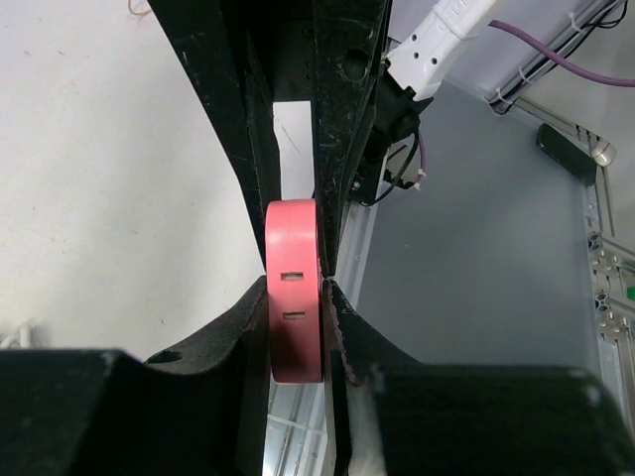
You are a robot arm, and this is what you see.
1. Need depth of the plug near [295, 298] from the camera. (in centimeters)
Approx. 12.7 centimeters.
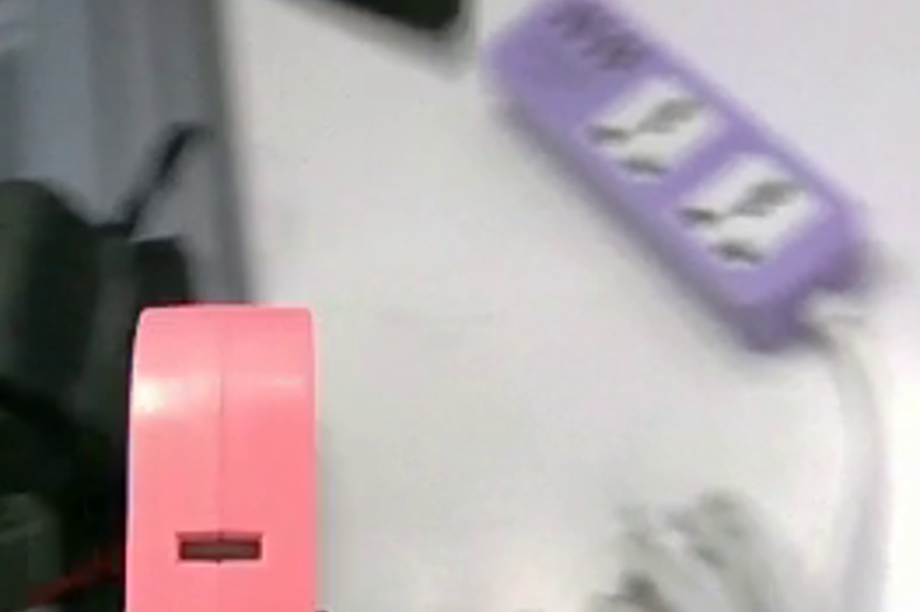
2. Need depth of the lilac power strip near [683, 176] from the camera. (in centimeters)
Approx. 45.9 centimeters.
